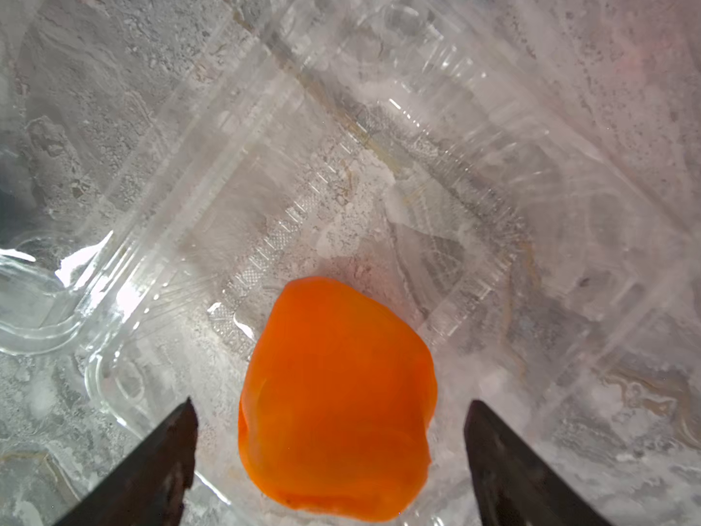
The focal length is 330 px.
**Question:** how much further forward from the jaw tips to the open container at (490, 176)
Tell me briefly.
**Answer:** 86 millimetres.

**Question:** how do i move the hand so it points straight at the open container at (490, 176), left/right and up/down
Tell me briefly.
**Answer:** It needs 76 millimetres right and 43 millimetres up.

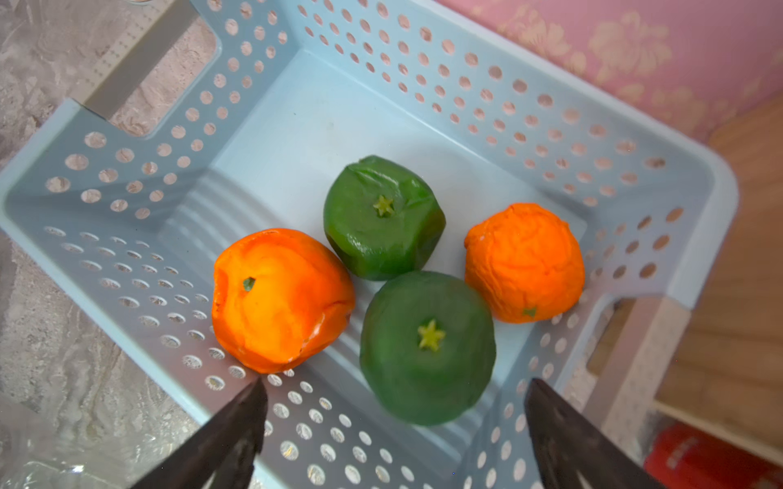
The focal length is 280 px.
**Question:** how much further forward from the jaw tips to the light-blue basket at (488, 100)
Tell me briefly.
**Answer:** 125 millimetres.

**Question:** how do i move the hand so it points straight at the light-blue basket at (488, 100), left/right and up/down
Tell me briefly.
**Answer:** It needs 58 millimetres right and 84 millimetres up.

